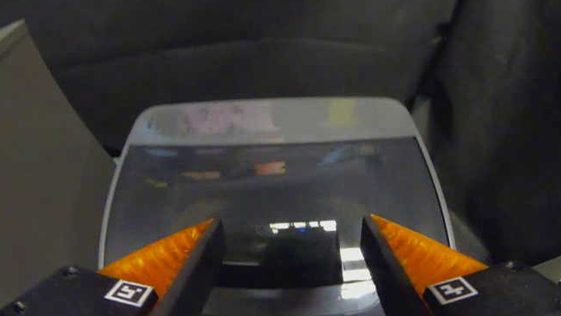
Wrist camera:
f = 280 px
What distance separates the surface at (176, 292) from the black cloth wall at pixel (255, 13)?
I'd say 0.590 m.
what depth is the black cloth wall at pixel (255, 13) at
The depth is 0.521 m.
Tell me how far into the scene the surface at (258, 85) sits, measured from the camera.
It's 0.691 m away.
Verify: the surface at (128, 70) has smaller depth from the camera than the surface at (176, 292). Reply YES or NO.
NO.
